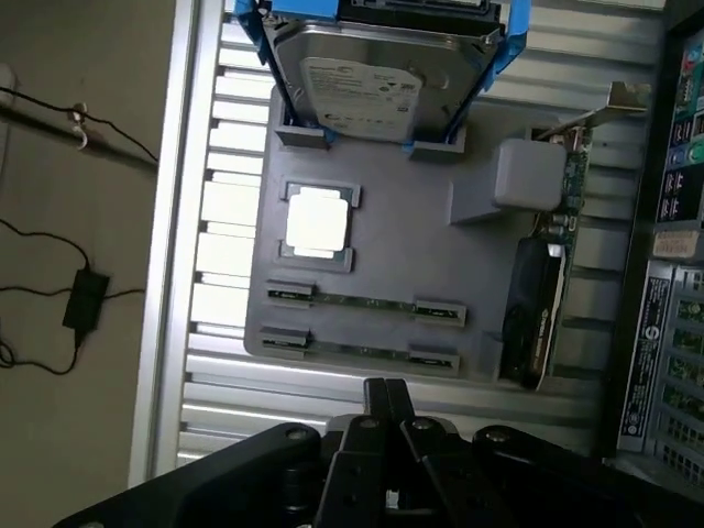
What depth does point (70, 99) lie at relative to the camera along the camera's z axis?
47.56 inches

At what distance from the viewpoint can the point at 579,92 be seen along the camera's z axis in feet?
1.068

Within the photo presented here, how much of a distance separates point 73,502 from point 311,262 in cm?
139.9

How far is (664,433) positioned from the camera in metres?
0.298

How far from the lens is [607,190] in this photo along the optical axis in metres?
0.328

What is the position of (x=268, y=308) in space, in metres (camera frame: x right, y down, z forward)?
(-0.062, 0.030, 0.329)

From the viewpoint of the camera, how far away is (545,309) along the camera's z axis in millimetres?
252

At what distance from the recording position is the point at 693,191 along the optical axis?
278mm

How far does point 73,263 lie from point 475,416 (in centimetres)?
124.7

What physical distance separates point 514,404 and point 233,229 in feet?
0.845

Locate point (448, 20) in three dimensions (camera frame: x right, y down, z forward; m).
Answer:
(0.039, -0.100, 0.173)

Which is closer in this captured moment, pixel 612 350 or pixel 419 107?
pixel 419 107

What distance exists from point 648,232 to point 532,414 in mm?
160

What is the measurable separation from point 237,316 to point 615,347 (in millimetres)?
288

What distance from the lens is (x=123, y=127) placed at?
3.943 ft

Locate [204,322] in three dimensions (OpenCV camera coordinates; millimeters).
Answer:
(-116, 42, 340)

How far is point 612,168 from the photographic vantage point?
32.7 cm

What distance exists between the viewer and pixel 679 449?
28.5cm

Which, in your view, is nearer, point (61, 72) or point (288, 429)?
point (288, 429)

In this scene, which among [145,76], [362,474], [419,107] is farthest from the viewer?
[145,76]

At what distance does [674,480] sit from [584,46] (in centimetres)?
31.4

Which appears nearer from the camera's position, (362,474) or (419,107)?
(362,474)

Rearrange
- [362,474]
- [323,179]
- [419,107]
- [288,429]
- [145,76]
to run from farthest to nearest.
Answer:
[145,76] > [323,179] > [419,107] > [288,429] > [362,474]
